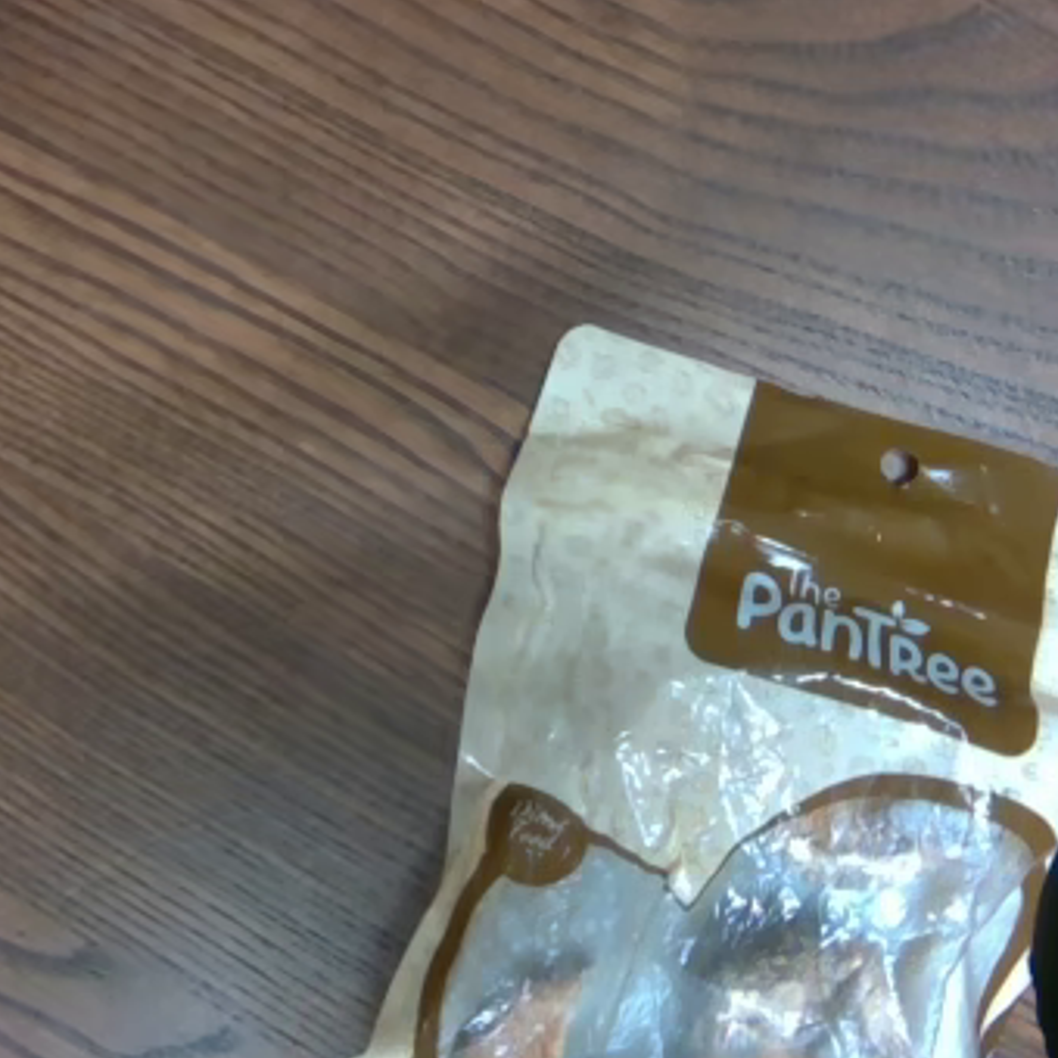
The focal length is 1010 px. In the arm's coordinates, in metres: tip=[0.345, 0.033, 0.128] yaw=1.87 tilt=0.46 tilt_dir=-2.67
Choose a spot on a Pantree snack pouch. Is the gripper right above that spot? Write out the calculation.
Pantree snack pouch: at (866, 648)
Spot straight below the gripper: (527, 698)
Gap right in the picture ≈ 0.067 m
Gap up in the picture ≈ 0.014 m
Picture right, in the arm's axes = (cos(yaw), sin(yaw)) = (cos(1.87), sin(1.87)) = (-0.295, 0.956)
Picture up, in the arm's axes = (-sin(yaw), cos(yaw)) = (-0.956, -0.295)
Move = gap right × picture right + gap up × picture up = 0.067 × (-0.295, 0.956) + 0.014 × (-0.956, -0.295) = (-0.033, 0.060) m
Target = tip + move = (0.345, 0.033) + (-0.033, 0.060) = (0.312, 0.093) m
Length of the move = √((-0.033)² + 0.060²) = 0.068 m
Lined up (within 0.02 m)? 0.068 ≥ 0.02, so no
